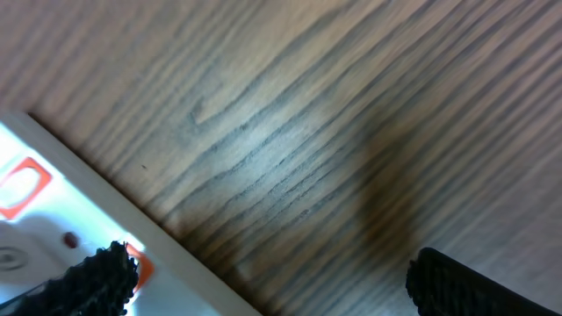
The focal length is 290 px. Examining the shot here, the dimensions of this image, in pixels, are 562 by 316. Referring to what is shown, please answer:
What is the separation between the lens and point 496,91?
4.11 inches

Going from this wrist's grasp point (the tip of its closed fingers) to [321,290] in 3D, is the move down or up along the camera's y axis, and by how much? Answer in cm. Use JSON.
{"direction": "down", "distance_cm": 2.0}

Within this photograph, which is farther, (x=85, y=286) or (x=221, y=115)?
(x=221, y=115)

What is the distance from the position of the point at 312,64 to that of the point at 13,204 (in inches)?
5.05

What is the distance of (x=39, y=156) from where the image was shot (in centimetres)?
11.4

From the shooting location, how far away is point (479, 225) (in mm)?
106

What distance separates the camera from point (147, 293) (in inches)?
4.06

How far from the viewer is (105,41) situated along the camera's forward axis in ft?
0.427

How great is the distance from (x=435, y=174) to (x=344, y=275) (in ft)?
0.175

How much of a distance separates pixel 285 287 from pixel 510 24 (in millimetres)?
132

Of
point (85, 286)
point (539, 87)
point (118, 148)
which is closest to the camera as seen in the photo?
point (85, 286)

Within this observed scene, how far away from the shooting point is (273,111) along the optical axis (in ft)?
0.386

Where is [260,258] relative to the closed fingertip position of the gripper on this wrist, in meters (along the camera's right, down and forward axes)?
(-0.007, 0.008, 0.025)

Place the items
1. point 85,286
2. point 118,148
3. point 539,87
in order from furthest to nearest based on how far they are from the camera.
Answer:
point 118,148
point 539,87
point 85,286

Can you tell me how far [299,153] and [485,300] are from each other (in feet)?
0.240

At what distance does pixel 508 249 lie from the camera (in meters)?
0.105

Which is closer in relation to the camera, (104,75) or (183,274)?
(183,274)

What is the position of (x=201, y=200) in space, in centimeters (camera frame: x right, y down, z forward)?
(-3.3, 1.9, 12.3)

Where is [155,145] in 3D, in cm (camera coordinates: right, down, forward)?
(-5.5, -0.5, 12.7)

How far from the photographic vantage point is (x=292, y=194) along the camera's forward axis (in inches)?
4.60

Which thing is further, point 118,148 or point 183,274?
point 118,148

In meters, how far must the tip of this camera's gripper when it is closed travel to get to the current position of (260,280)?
0.031

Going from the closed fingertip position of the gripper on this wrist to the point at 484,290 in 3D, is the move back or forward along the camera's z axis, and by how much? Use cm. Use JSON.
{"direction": "back", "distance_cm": 2.9}

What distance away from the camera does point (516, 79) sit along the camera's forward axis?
4.06 inches

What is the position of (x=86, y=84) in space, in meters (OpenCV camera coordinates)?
(-0.090, -0.034, 0.132)

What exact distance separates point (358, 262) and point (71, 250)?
109mm

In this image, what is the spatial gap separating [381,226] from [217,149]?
0.074 meters
